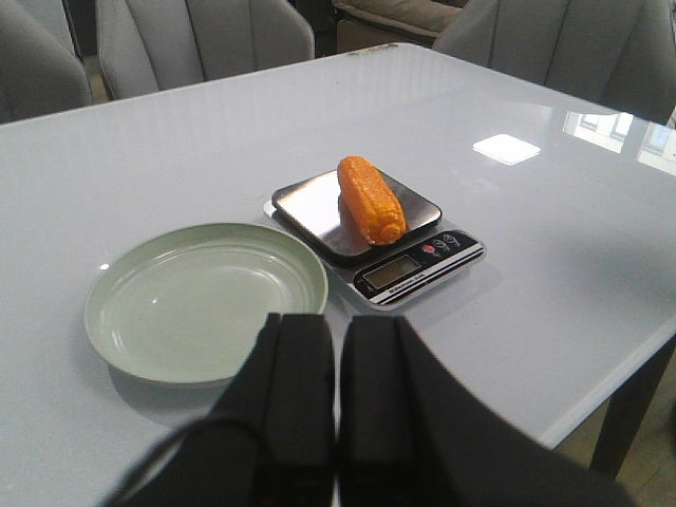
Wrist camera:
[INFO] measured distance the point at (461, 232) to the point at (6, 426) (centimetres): 41.0
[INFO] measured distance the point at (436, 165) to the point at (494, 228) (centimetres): 15.2
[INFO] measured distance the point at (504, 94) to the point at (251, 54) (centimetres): 62.6
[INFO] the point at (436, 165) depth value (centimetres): 69.1
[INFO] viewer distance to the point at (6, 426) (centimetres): 36.2
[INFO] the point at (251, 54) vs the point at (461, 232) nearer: point at (461, 232)
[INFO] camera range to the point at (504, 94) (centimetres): 91.4
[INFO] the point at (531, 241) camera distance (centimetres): 55.3
